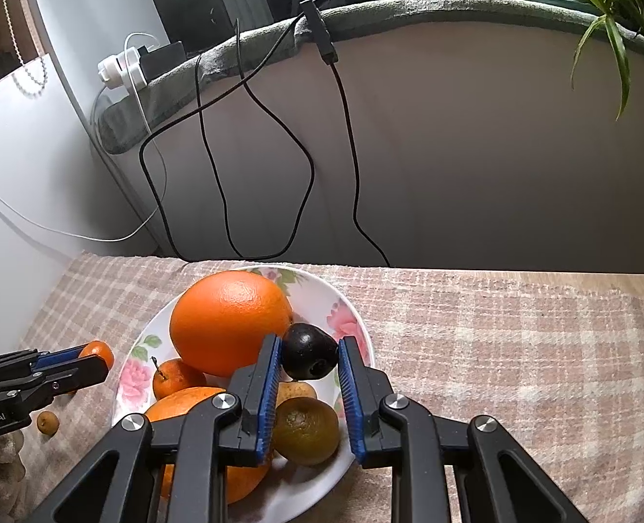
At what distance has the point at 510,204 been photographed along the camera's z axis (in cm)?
28.2

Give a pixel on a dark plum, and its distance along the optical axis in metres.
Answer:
(308, 357), 0.115 metres

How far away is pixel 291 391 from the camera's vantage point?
0.145m

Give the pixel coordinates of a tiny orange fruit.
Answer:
(48,421)

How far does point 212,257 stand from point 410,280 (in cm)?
43.6

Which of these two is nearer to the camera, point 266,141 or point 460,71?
point 460,71

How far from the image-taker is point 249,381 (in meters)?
0.088

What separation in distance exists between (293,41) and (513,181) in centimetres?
26.2

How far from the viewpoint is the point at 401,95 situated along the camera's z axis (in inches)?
9.78

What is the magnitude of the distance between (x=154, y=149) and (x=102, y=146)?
0.147 m

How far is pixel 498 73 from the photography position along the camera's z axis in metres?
0.194

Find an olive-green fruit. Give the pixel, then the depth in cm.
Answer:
(307, 429), 11.2 cm

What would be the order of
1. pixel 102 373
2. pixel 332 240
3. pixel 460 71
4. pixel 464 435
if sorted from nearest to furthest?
pixel 464 435 < pixel 102 373 < pixel 460 71 < pixel 332 240

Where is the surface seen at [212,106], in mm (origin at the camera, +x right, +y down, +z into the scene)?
(-132, -193, 315)

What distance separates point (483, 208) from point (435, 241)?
0.256 feet

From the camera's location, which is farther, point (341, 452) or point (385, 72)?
point (385, 72)

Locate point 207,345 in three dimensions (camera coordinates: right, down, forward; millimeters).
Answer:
(-62, 46, 149)

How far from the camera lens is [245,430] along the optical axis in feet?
0.220

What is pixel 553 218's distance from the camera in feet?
0.879

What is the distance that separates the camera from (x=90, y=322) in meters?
0.277
